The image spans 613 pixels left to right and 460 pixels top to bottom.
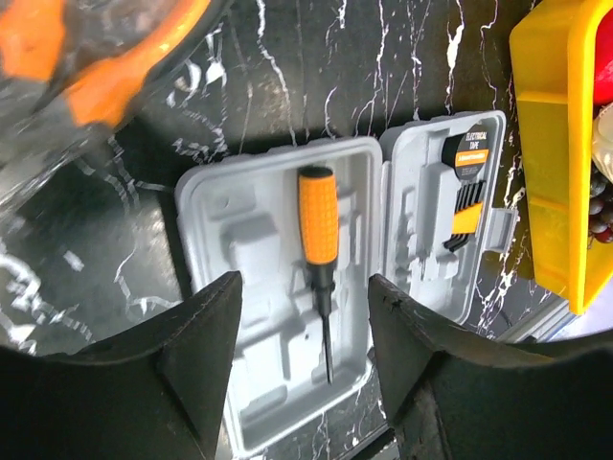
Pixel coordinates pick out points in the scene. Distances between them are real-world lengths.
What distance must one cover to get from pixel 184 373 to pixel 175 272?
125mm

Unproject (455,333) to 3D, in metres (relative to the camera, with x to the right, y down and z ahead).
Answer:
(0.035, 0.023, 0.087)

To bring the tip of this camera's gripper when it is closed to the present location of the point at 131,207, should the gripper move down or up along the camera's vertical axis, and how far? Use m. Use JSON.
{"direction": "up", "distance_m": 0.032}

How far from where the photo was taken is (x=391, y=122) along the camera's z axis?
9.78 inches

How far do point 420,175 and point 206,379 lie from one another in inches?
8.76

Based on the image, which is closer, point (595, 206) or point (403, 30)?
point (403, 30)

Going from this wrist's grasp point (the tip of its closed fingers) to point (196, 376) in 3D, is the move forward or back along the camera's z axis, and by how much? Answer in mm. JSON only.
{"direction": "back", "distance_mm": 59}

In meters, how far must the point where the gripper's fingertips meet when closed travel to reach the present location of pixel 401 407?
0.065

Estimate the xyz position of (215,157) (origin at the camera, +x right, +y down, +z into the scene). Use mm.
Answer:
(-47, -38, 189)

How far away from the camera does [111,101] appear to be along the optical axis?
13.9cm

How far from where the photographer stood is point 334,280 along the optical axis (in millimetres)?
249

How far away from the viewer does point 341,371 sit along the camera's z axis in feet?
0.988

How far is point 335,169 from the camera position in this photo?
229 mm

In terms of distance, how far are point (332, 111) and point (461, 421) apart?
0.619ft

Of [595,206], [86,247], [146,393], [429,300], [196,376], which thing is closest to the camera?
[146,393]

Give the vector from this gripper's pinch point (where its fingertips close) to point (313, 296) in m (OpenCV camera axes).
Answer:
(0.006, 0.022, 0.094)

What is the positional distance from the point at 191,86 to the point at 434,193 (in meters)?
0.185

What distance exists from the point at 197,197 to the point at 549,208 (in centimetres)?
35.6

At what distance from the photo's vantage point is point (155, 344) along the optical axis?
7.7 cm

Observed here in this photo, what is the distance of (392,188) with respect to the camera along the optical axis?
0.771 ft

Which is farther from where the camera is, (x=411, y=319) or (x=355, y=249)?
(x=355, y=249)

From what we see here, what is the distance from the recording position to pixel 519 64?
0.289 metres

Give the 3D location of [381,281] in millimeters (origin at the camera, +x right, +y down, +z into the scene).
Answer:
(26, 17, 132)

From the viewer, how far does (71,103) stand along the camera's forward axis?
0.133m

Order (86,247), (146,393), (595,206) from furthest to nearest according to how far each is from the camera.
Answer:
(595,206) > (86,247) > (146,393)

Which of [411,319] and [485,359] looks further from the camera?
[411,319]

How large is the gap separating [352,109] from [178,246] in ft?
0.425
